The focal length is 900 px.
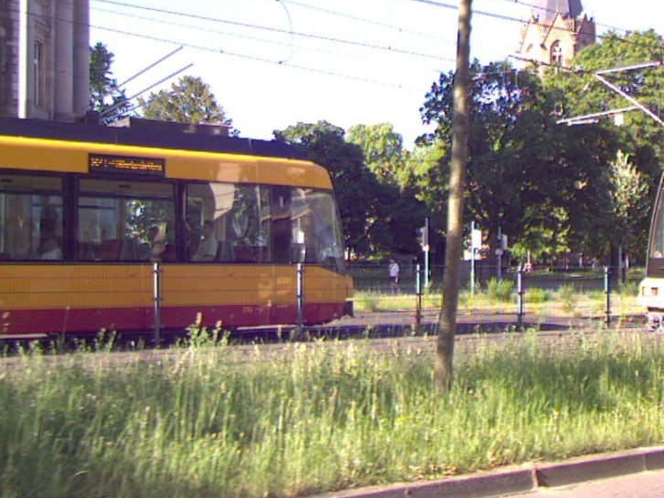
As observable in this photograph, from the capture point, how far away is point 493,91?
2299 inches

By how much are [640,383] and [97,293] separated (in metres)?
8.38

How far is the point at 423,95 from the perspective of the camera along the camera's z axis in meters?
55.7

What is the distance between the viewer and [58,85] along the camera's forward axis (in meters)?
38.5

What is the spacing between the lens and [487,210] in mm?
55732

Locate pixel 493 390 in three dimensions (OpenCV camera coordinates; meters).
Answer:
(1.12, 0.95, 6.39)

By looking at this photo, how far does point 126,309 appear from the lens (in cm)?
1351

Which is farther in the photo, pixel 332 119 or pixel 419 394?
pixel 332 119

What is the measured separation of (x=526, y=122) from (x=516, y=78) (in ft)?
12.5

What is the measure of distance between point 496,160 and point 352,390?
46.7 meters

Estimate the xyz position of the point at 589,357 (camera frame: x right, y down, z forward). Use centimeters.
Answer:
(231, 93, 823)

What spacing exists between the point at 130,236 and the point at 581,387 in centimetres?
852

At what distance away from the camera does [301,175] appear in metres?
15.5

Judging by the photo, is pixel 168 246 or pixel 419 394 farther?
pixel 168 246

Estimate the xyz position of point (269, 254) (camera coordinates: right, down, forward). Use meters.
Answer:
(-1.06, 0.09, 14.68)

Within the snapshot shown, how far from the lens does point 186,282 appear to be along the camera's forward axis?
14.1m

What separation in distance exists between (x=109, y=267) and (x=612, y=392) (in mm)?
8361

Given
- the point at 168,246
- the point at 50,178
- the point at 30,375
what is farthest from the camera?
the point at 168,246

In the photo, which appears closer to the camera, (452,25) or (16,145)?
(452,25)

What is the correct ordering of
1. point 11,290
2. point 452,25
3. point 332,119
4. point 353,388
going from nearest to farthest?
point 353,388 → point 452,25 → point 11,290 → point 332,119

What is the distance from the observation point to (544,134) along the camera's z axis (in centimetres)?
5190

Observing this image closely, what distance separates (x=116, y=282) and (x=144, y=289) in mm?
499

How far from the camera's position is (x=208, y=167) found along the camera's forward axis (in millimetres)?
14410
